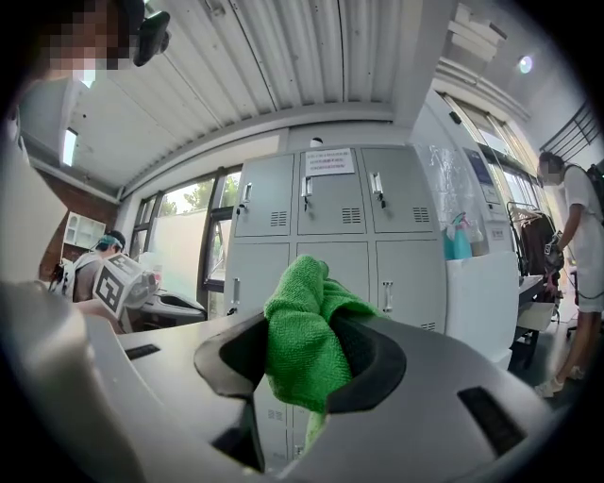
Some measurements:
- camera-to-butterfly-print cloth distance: not in view
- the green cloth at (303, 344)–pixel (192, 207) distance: 253.3 cm
